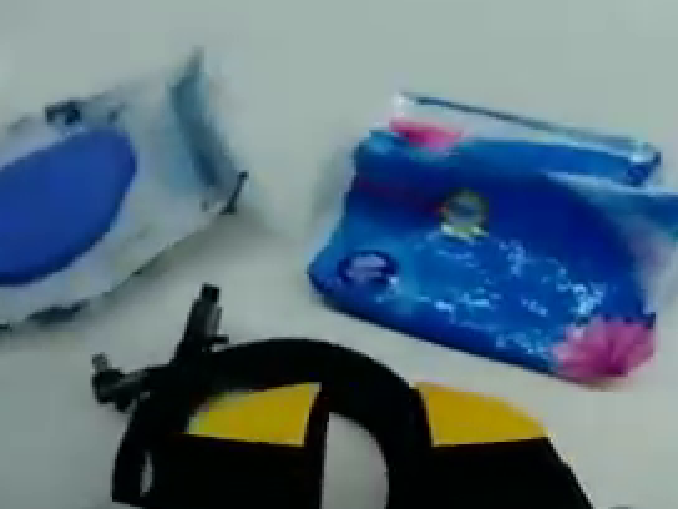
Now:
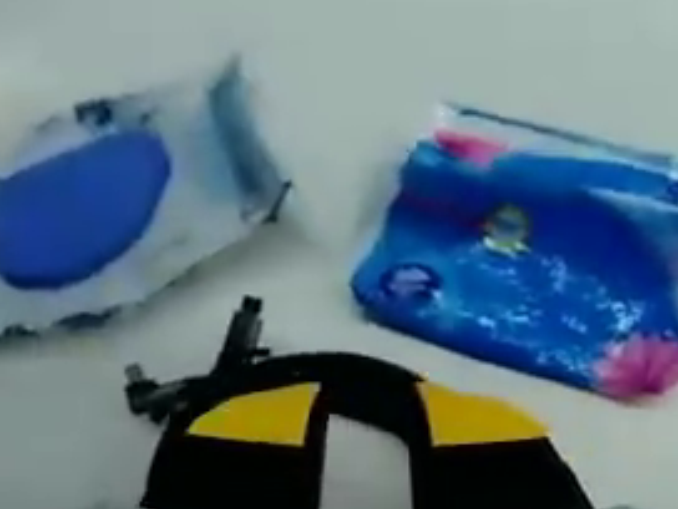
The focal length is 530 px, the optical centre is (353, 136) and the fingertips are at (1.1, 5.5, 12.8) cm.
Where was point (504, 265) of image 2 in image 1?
[462, 250]
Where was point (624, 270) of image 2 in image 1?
[585, 252]
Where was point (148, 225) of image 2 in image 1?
[115, 219]
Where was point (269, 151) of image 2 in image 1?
[229, 145]
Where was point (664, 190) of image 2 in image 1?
[625, 173]
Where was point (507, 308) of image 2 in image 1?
[464, 292]
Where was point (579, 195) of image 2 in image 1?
[538, 179]
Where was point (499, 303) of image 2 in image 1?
[457, 287]
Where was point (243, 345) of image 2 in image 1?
[202, 333]
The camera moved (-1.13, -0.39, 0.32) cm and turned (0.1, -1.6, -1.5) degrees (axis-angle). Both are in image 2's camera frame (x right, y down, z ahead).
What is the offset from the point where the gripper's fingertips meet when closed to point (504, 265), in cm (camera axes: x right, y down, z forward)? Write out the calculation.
Match in image 1: (462, 250)
Lens distortion: too large to triangulate
Depth by eye ≈ 18.4 cm
Right of the camera ≈ 5.5 cm
Down from the camera ≈ 4.7 cm
From the fingertips = (right, down, depth) - fingertips = (5.5, 4.7, 18.4) - (1.1, 5.5, 12.8) = (4.4, -0.8, 5.6) cm
Would closing now pinch that exact spot? no
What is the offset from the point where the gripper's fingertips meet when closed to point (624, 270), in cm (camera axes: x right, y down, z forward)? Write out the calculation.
Match in image 1: (585, 252)
Lens distortion: too large to triangulate
Depth by eye ≈ 17.1 cm
Right of the camera ≈ 9.9 cm
Down from the camera ≈ 4.9 cm
From the fingertips = (right, down, depth) - fingertips = (9.9, 4.9, 17.1) - (1.1, 5.5, 12.8) = (8.8, -0.6, 4.3) cm
Would closing now pinch that exact spot? no
